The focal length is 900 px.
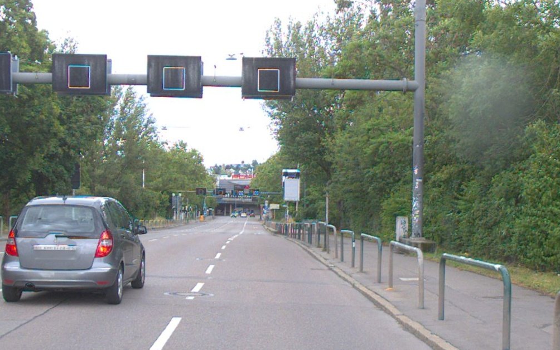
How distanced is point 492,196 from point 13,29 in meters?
27.3

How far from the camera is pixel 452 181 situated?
3063cm

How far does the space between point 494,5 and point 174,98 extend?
11.5 metres

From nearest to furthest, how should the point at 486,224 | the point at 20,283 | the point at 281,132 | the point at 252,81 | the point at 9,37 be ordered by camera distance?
the point at 20,283 → the point at 486,224 → the point at 252,81 → the point at 9,37 → the point at 281,132

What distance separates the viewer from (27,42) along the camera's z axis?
4411 cm

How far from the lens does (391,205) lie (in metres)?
46.4

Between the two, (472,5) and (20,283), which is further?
(472,5)

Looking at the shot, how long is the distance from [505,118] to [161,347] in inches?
724

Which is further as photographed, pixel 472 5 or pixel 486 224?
pixel 486 224

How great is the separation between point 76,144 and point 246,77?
3214cm

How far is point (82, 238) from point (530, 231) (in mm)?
12265

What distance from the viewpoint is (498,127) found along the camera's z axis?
26.2 m

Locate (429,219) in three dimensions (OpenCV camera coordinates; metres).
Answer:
(6.07, 1.75, 36.62)

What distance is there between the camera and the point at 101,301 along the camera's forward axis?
41.5ft

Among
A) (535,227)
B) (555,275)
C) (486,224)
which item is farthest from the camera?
(486,224)

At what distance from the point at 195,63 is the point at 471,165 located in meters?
9.72

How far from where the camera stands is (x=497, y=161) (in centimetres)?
2500

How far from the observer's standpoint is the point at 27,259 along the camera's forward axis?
12.1 metres

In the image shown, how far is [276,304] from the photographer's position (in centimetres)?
1430

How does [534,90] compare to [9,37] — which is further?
[9,37]

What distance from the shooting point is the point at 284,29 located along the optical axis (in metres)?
74.6

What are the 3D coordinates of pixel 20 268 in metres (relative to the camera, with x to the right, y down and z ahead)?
(-3.57, 1.23, 12.34)

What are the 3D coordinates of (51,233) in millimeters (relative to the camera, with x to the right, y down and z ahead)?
(-3189, 778, 12526)
